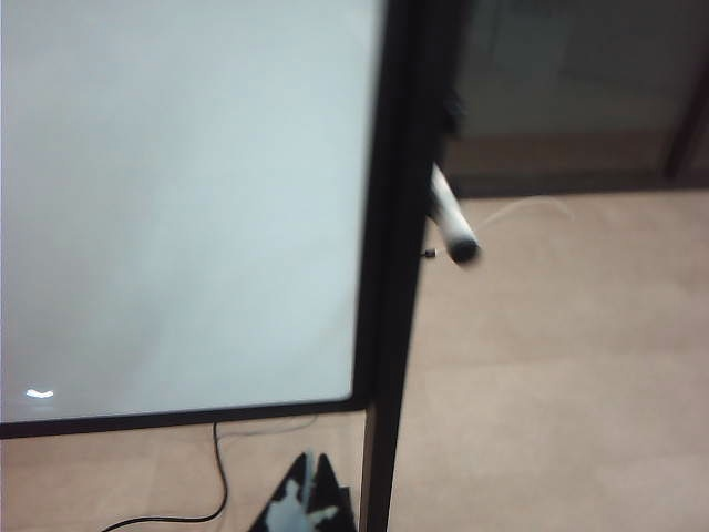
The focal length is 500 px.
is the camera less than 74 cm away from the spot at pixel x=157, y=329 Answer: yes
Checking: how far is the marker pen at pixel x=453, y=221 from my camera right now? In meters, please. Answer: 0.265
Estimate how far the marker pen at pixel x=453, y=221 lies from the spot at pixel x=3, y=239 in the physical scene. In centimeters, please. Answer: 24.0
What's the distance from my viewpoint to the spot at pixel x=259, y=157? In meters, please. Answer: 0.262
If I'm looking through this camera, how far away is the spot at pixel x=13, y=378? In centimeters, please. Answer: 32.6
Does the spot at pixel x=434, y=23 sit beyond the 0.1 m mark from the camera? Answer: yes
